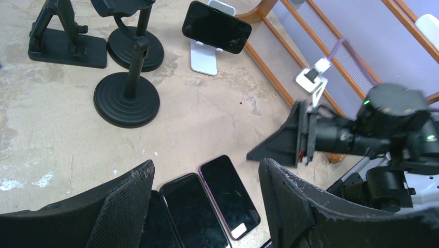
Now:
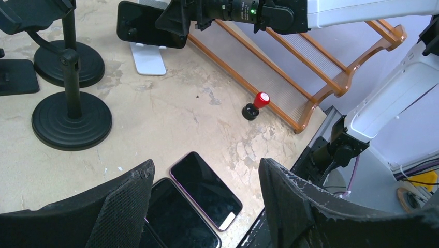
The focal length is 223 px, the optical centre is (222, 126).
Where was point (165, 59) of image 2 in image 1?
[218, 61]
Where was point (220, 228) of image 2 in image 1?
[233, 235]
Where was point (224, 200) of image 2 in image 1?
[244, 210]
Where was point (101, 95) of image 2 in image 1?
[154, 82]
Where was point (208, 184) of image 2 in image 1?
[232, 190]
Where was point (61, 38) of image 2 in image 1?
[134, 25]
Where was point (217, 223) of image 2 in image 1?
[232, 230]
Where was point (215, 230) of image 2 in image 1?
[228, 237]
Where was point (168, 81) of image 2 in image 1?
[217, 82]
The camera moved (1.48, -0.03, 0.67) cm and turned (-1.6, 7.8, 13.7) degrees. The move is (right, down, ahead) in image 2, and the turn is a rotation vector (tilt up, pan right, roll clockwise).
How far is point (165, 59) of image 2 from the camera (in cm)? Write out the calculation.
Match in image 1: (218, 61)
Lens distortion: small
Without the rotation = (218, 61) rotated by (1.6, -7.8, -13.7) degrees = (171, 60)
Shift in x = 171 - 165 = 6 px, too small to triangulate
Depth ~ 54.9 cm
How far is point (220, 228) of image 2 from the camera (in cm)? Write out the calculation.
Match in image 1: (233, 235)
Lens distortion: small
Without the rotation = (233, 235) rotated by (1.6, -7.8, -13.7) degrees = (227, 225)
Shift in x = 227 - 220 = 7 px, too small to triangulate
Depth ~ 38.3 cm
